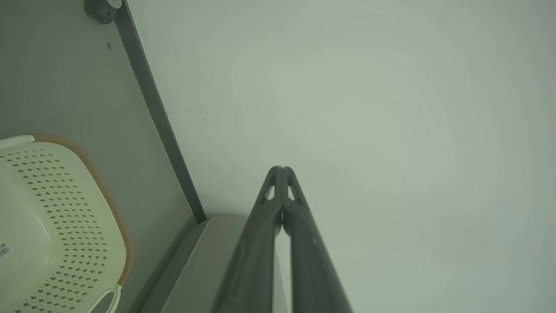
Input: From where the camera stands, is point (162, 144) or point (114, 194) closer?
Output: point (114, 194)
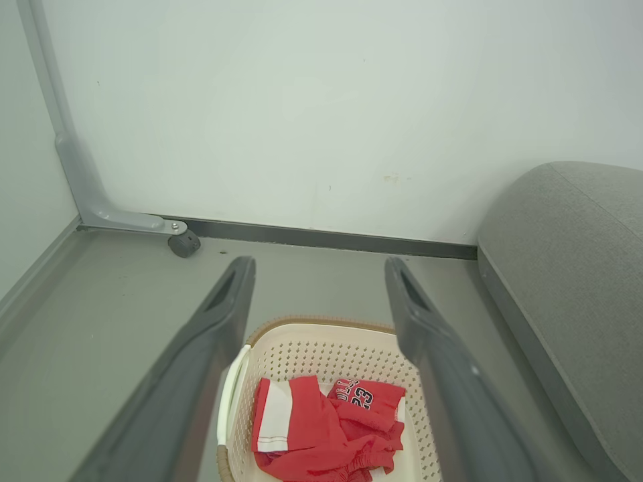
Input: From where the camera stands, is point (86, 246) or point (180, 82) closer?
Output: point (180, 82)
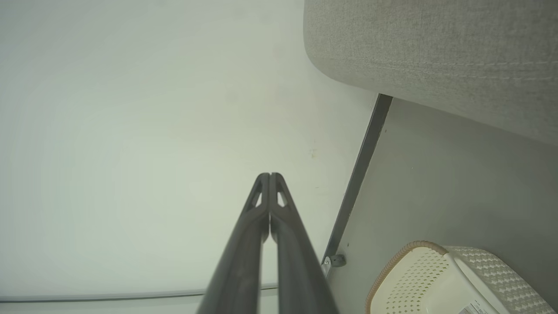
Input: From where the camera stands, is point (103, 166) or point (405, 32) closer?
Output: point (405, 32)
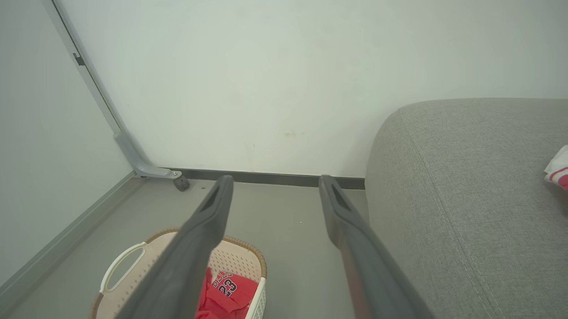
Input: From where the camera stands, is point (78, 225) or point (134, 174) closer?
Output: point (78, 225)
